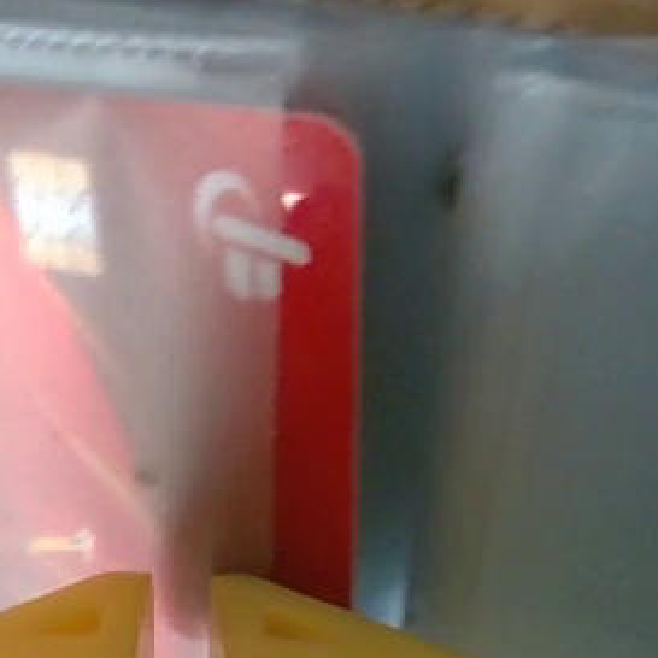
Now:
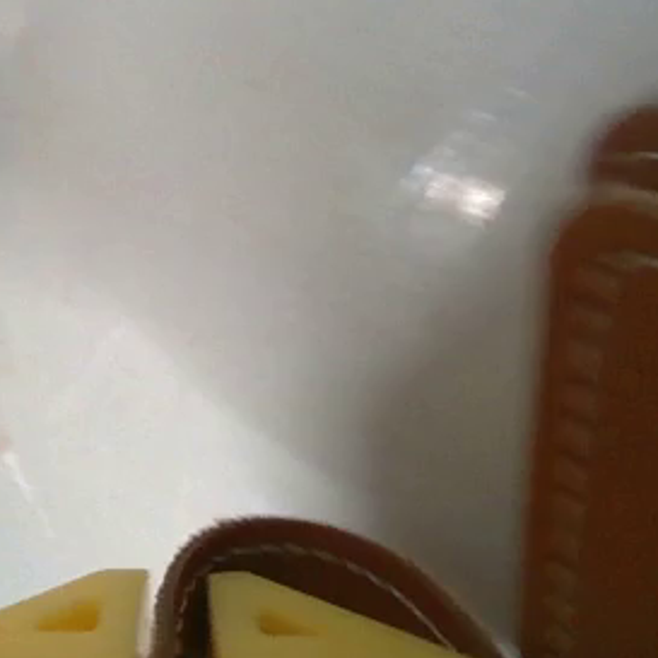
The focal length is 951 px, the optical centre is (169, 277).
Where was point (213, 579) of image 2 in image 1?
on the gripper
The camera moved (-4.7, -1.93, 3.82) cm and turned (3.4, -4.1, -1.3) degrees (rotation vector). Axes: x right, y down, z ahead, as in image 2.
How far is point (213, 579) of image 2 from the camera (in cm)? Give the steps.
In image 1: it moves with the camera, so can't triangulate
Estimated depth ≈ 8.8 cm
